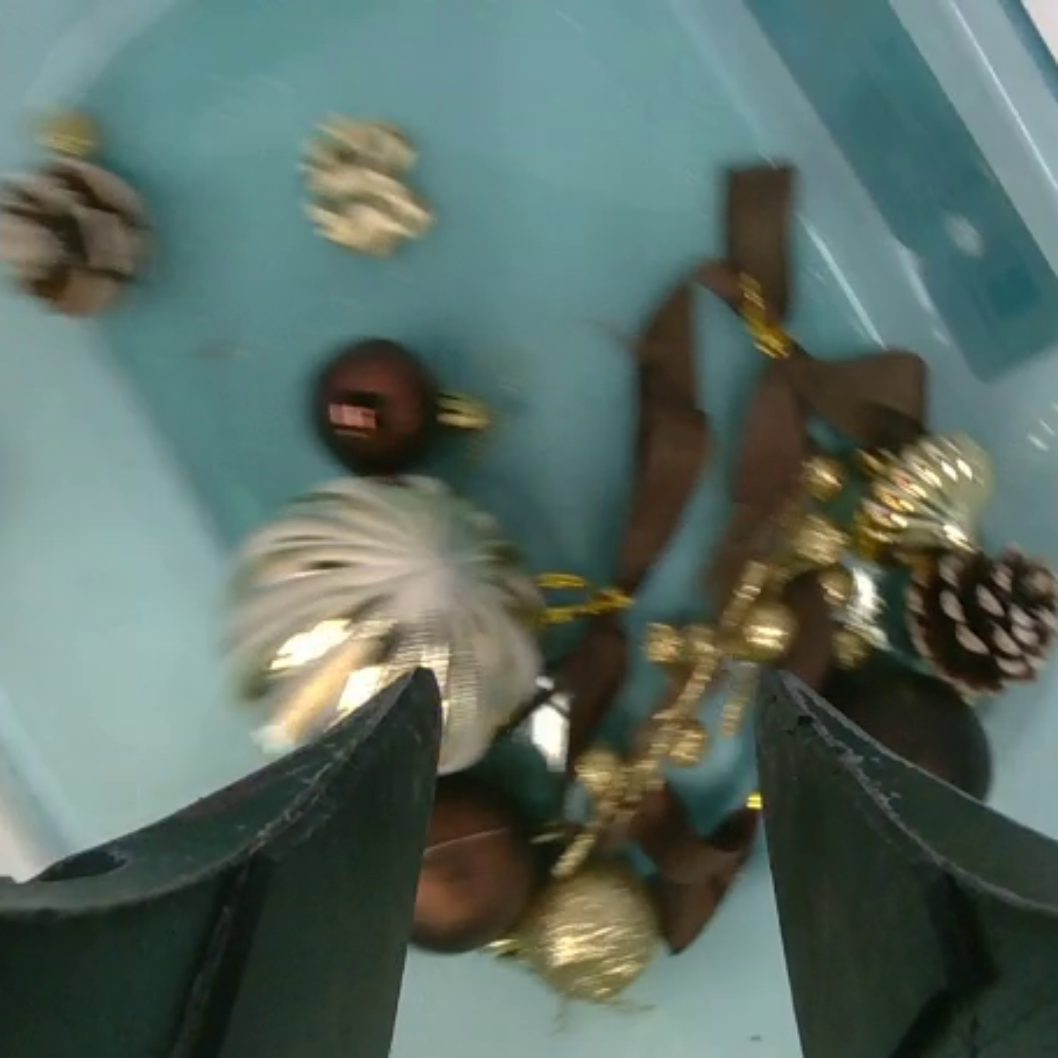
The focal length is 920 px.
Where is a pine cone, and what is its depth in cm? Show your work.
Location: (984, 615)
Opposite edges: (981, 554), (991, 691)
Apparent span = √((991 − 981)² + (691 − 554)²) = 137 px
True span ≈ 3.5 cm
Depth = focal length × true span / apparent span = 920 × 3.5 / 137 = 23.5 cm
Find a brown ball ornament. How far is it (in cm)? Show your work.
Location: (477, 873)
Opposite edges: (465, 950), (495, 792)
Apparent span = √((495 − 465)² + (950 − 792)²) = 161 px
True span ≈ 4.0 cm
Depth = focal length × true span / apparent span = 920 × 4.0 / 161 = 22.9 cm
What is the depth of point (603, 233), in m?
0.257
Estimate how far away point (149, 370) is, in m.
0.266
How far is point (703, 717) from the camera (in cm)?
25.6
